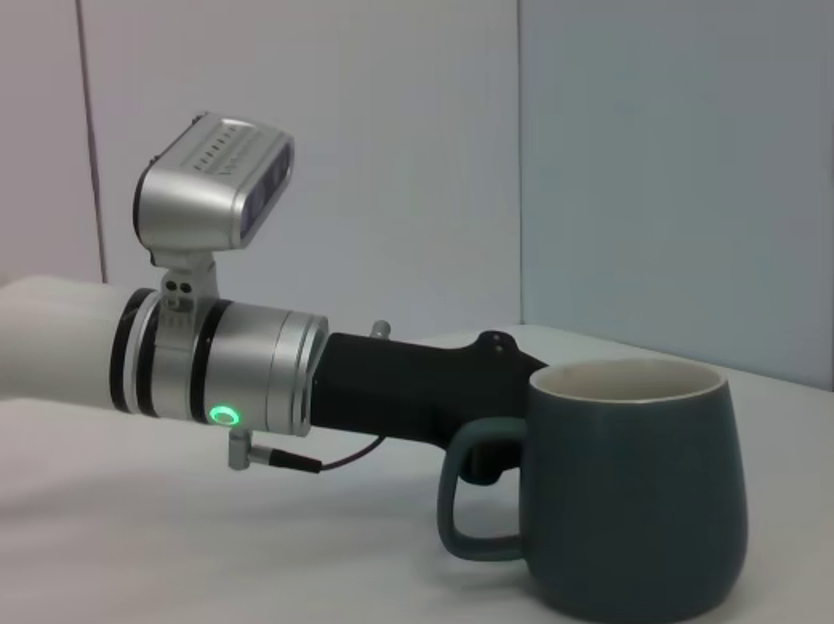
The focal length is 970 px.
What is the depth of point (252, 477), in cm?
55.9
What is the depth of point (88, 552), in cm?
45.6
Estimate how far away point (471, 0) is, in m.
0.918
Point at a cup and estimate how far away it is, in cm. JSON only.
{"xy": [631, 538], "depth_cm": 37.3}
